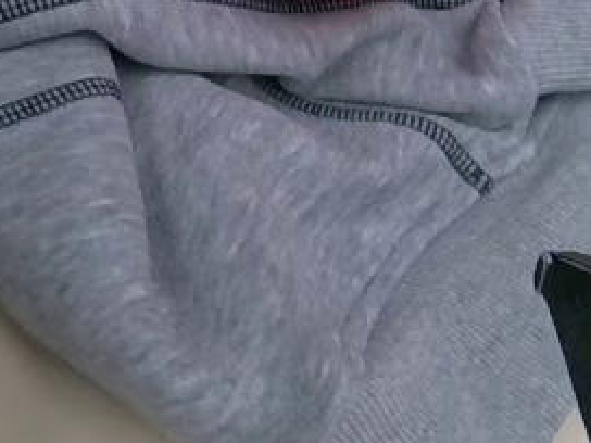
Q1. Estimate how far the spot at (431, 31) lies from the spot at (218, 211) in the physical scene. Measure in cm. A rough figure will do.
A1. Roughly 9 centimeters.

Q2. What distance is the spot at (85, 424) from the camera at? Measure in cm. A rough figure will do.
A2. Roughly 19 centimeters.

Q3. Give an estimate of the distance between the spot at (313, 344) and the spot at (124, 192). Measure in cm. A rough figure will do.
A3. Roughly 5 centimeters.

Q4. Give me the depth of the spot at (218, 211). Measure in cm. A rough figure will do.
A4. Roughly 19 centimeters.

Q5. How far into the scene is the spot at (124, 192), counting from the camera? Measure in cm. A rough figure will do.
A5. Roughly 18 centimeters.

